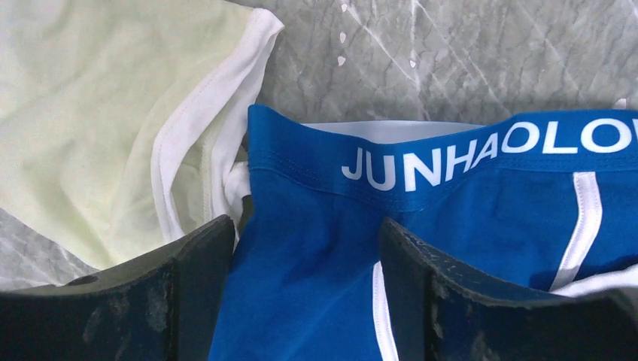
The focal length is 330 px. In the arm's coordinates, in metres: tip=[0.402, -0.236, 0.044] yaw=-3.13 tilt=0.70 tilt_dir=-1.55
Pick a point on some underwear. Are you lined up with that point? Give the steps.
Underwear: at (510, 192)
Going straight down, the gripper lands at: (304, 220)
Error right in the image ≈ 0.103 m
Error up in the image ≈ 0.011 m
Image right, in the arm's axes = (cos(yaw), sin(yaw)) = (cos(-3.13), sin(-3.13)) = (-1.000, -0.012)
Image up, in the arm's axes = (-sin(yaw), cos(yaw)) = (0.012, -1.000)
Move = error right * image right + error up * image up = 0.103 * (-1.000, -0.012) + 0.011 * (0.012, -1.000) = (-0.103, -0.012) m
Target = tip + move = (0.402, -0.236) + (-0.103, -0.012) = (0.299, -0.248) m
Length of the move = sqrt((-0.103)^2 + (-0.012)^2) = 0.104 m
Lined up (within 0.02 m)? 0.104 >= 0.02, so no
